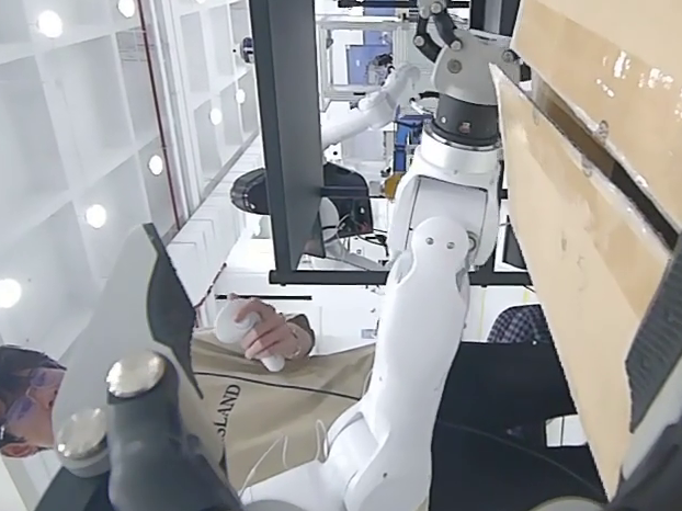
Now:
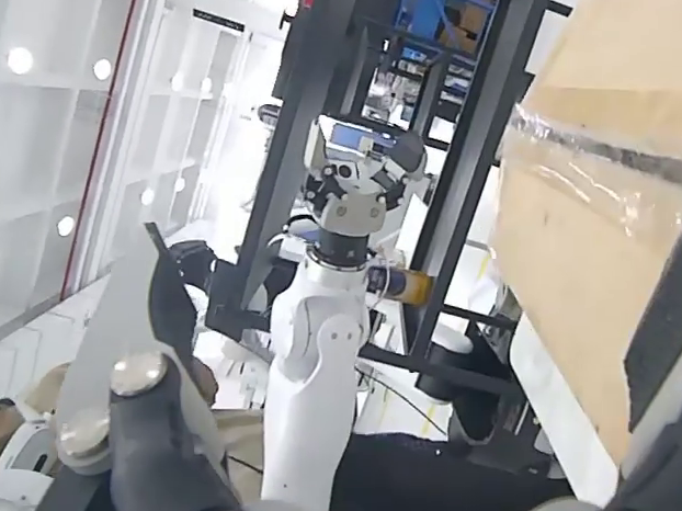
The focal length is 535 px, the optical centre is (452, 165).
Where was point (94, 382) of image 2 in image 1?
on the gripper
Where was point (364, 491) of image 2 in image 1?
[468, 399]
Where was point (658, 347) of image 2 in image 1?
on the gripper
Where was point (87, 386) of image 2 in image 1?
on the gripper
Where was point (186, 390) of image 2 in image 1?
on the gripper
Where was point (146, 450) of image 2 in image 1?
on the gripper
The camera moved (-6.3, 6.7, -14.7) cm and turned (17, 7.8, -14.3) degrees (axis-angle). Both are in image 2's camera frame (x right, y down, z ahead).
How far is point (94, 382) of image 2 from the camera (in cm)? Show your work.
Match in image 1: it moves with the camera, so can't triangulate
Estimated depth ≈ 8.0 cm
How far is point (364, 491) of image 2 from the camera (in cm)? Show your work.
Match in image 1: (468, 399)
Lens distortion: small
With the camera's turn undone = (468, 399) rotated by (-17, -7.8, 14.3) degrees = (296, 613)
Disparity in y = 613 - 491 = 122 px
Pixels from centre = 613 - 165 = 448 px
Depth = (focal length · move down - pixels from centre · move ahead) / disparity = (535 · 6.7 - 448 · (-14.7)) / 122 = (3584.5 - (-6585.6)) / 122 = 10170.1 / 122 = 83.4 cm
